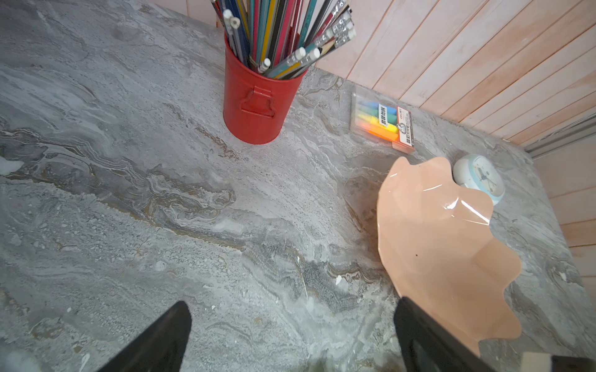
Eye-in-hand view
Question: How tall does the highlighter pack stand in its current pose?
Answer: 2.1 cm.

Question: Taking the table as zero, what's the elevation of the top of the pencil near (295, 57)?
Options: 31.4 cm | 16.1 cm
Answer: 16.1 cm

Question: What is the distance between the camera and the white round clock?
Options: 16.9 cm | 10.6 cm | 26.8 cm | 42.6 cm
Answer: 42.6 cm

